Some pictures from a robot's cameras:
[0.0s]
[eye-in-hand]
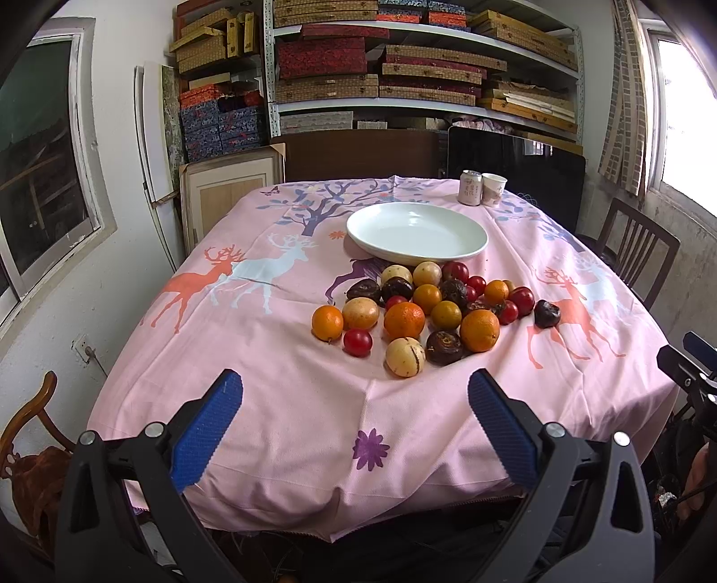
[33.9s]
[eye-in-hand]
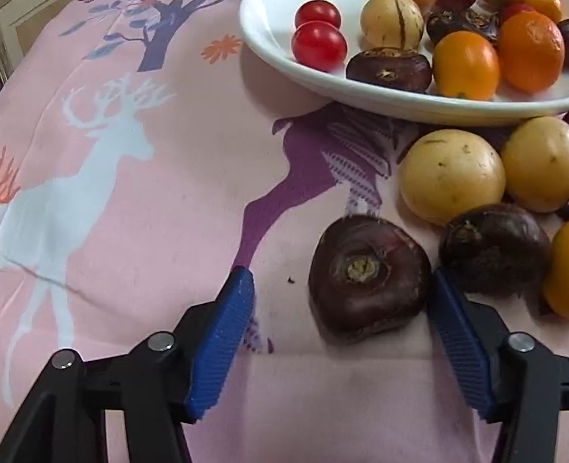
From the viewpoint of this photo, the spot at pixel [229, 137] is 18.5 cm away.
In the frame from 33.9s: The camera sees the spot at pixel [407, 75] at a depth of 13.8 cm.
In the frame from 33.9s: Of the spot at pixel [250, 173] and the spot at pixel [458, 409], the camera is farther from the spot at pixel [250, 173].
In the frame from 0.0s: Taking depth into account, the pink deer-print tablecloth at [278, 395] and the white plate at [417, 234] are 39.7 cm apart.
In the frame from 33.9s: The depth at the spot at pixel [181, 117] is 20.1 cm.
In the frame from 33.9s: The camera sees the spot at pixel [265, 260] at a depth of 14.5 cm.
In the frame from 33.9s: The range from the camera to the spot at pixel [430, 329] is 11.8 cm.
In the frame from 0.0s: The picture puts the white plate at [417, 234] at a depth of 51.8 cm.
